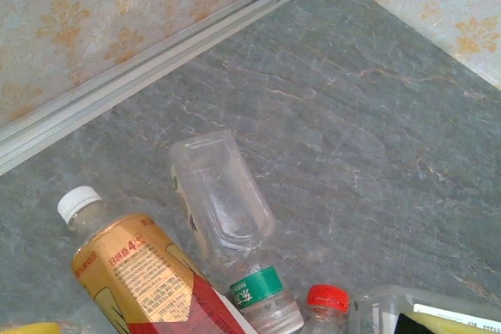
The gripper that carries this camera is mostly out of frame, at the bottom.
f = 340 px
Q: Is the tool tip closer to the green-banded bottle at <222, 206> or the red-labelled bottle at <171, 322>?
A: The red-labelled bottle
